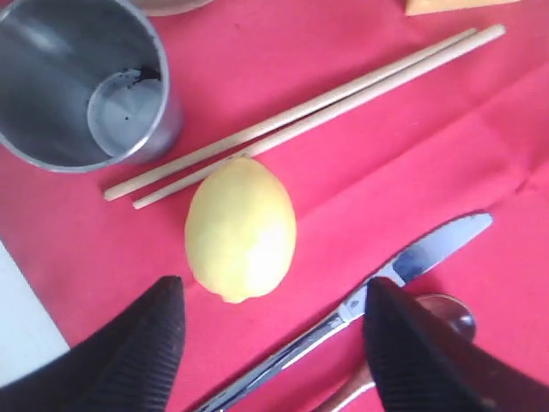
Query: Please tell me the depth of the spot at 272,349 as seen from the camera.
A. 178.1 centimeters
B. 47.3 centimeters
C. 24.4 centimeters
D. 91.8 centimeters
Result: C
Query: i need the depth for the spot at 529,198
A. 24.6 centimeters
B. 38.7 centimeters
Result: A
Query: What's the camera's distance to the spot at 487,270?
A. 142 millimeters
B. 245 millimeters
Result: B
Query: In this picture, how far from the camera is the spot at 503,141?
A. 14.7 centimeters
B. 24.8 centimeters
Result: B
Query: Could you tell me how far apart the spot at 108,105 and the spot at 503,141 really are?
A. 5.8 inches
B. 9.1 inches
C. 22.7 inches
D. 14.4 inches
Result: B
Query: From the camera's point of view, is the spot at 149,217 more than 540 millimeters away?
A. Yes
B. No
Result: B
